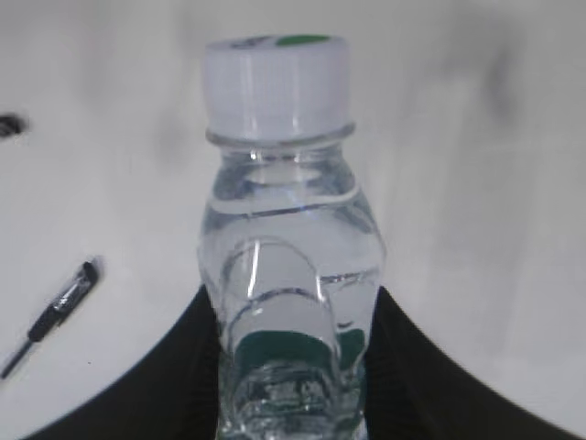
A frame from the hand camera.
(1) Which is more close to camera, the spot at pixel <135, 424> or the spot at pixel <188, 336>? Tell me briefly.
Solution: The spot at pixel <135, 424>, by the look of it.
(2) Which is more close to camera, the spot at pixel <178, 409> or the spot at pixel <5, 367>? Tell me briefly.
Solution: The spot at pixel <178, 409>, by the look of it.
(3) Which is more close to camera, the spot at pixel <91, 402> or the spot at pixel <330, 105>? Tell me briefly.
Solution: The spot at pixel <91, 402>, by the look of it.
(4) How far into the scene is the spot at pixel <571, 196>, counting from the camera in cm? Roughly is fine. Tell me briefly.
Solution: 21 cm from the camera.
